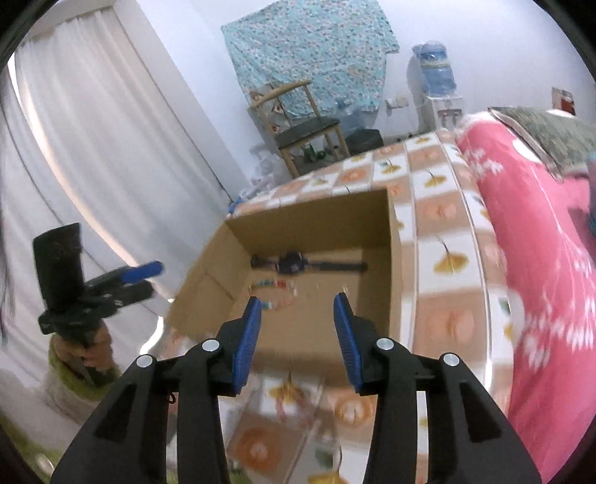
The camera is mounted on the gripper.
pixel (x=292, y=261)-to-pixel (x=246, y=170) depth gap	1318 mm
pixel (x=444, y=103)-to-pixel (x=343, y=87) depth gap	372 mm
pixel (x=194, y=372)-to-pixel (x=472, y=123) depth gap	337 mm
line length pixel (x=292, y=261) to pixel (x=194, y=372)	335 mm
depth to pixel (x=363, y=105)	1460 mm
